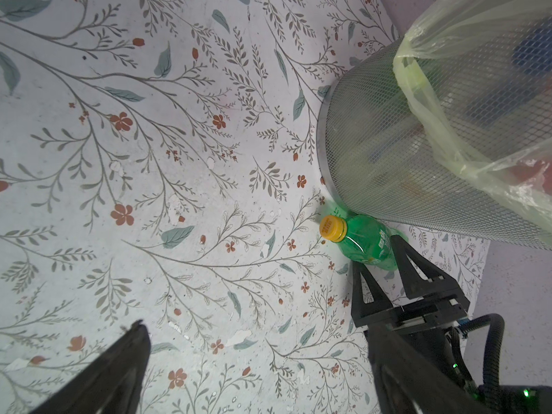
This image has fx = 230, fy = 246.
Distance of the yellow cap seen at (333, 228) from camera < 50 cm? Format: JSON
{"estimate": true}
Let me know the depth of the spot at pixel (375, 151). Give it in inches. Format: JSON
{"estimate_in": 9.8}
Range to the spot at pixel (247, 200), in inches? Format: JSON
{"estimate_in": 10.3}
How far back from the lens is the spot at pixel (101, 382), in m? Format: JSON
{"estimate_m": 0.062}
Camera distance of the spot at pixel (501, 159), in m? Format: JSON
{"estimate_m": 0.152}
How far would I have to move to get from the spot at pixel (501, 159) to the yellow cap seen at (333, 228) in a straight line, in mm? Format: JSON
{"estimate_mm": 160}
